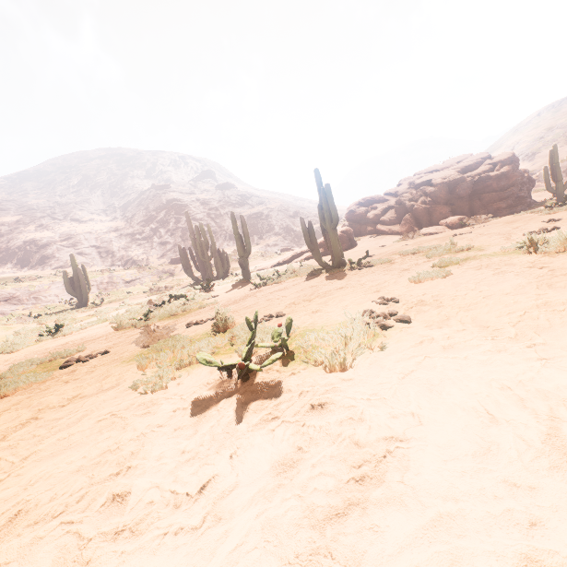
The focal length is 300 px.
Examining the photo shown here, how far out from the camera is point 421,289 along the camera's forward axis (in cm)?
515

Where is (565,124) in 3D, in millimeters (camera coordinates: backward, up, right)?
(-53688, 29546, 52203)

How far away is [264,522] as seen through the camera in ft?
4.63

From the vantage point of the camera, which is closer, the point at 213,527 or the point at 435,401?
the point at 213,527

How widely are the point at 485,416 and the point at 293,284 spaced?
321 inches

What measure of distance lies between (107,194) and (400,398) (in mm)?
88483

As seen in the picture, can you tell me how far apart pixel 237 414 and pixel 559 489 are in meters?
1.97

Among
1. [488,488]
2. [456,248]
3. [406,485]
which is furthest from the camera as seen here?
[456,248]

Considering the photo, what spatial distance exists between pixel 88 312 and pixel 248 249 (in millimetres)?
10402

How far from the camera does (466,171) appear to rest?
20000 mm

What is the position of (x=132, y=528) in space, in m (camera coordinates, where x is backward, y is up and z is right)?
(-1.57, -1.28, -0.79)

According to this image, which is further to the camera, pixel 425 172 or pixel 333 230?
pixel 425 172

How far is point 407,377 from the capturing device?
94.9 inches

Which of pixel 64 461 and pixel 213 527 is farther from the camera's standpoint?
pixel 64 461

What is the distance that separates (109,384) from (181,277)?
30947 mm

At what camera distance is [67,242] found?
53125 mm

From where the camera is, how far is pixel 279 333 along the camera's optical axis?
371 cm

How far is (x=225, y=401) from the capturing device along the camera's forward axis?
271 cm

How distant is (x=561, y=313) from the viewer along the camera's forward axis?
2.90 m

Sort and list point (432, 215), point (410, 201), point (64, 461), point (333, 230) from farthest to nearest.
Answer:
point (410, 201)
point (432, 215)
point (333, 230)
point (64, 461)

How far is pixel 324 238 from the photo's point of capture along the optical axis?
39.2 feet

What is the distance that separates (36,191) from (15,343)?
8623cm

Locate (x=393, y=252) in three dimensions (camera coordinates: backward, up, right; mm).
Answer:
(-12380, 1333, 4632)
